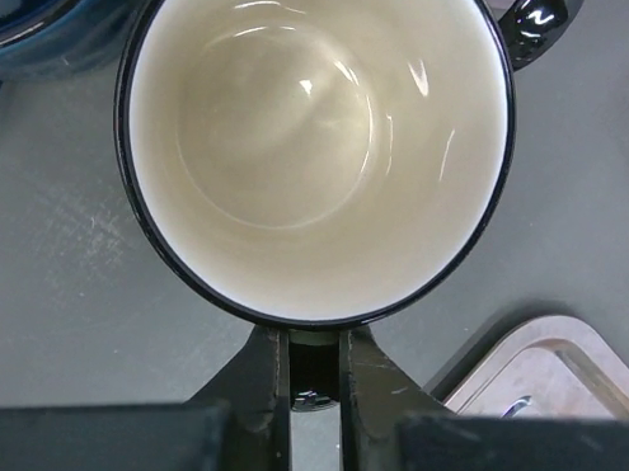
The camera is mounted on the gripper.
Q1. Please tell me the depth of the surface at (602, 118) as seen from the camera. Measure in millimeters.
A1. I'd say 219 millimeters.

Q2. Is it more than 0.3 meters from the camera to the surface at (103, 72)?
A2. no

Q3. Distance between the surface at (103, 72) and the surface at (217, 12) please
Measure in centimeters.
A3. Estimated: 7.2 centimeters.

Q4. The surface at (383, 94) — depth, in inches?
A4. Approximately 5.4 inches.

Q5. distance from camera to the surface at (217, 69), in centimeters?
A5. The camera is 13.3 centimeters from the surface at (217, 69).

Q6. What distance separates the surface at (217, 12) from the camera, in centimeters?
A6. That's 11.9 centimeters.

